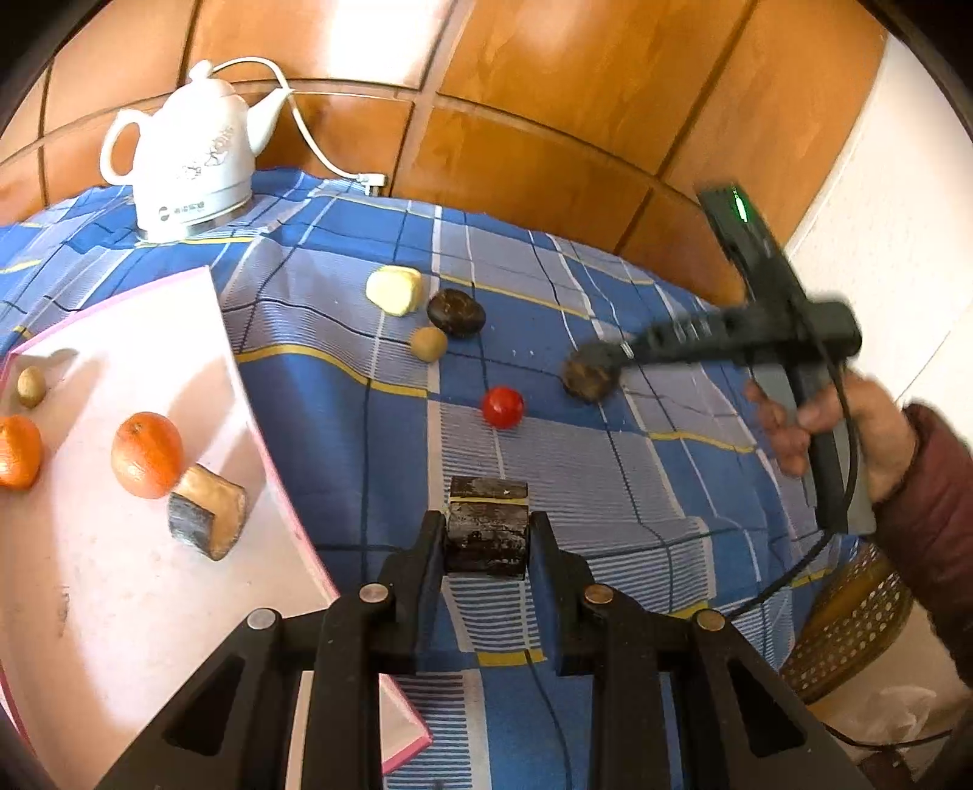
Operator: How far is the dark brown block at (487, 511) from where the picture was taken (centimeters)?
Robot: 11.1cm
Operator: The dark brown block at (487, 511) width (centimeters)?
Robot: 2.5cm
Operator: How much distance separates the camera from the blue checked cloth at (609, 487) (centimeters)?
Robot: 23.2cm
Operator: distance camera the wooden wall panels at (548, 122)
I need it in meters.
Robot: 0.394m
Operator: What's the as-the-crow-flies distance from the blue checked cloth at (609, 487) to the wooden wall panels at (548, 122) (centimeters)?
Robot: 49.3cm
